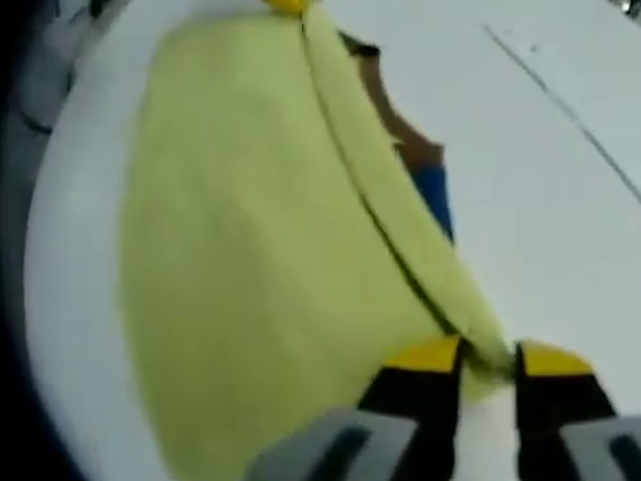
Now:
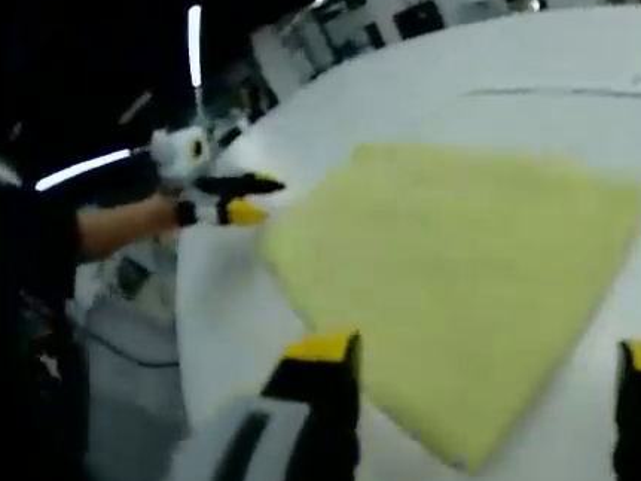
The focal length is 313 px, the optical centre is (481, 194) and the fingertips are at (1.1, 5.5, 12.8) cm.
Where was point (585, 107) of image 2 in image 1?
[582, 165]
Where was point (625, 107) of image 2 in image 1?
[623, 204]
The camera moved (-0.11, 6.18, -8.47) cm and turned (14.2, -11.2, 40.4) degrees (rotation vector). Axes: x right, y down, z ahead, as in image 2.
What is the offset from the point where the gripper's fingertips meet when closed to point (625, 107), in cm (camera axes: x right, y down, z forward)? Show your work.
Same point in image 1: (623, 204)
Lens distortion: too large to triangulate
Depth ~ 29.4 cm
Right of the camera ~ 15.1 cm
Down from the camera ~ -9.1 cm
From the fingertips = (right, down, depth) - fingertips = (15.1, -9.1, 29.4) - (1.1, 5.5, 12.8) = (14.0, -14.6, 16.6) cm
Is that point where the fingertips would close? no
